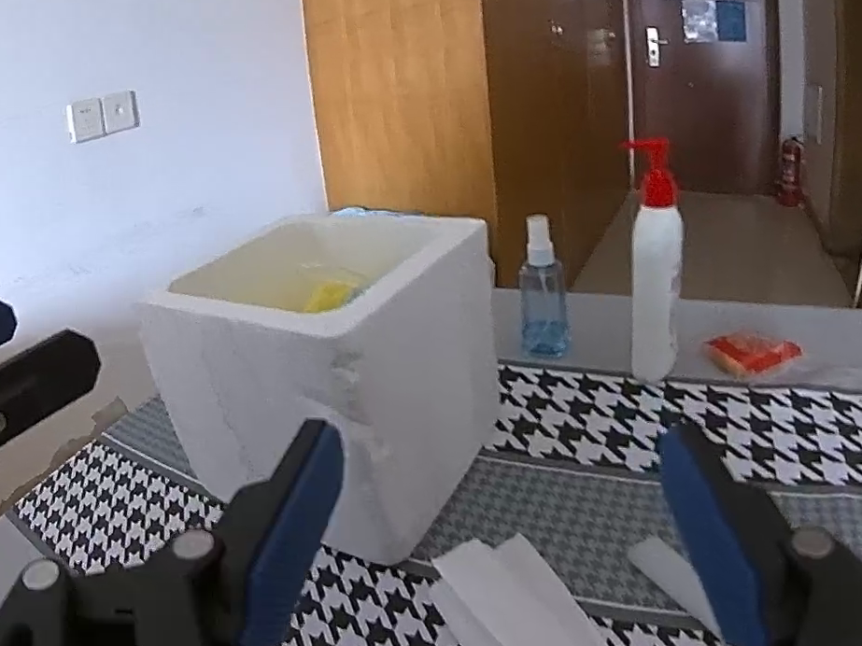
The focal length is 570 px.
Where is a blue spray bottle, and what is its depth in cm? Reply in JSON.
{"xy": [544, 299], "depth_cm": 51.0}
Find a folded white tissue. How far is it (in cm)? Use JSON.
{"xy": [529, 635], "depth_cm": 24.0}
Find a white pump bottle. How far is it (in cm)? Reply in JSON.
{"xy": [657, 289], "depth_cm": 43.8}
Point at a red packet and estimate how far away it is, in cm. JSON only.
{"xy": [753, 352], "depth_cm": 45.4}
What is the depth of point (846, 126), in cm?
232.8
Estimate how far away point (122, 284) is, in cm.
109.8
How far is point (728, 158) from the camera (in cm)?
363.7
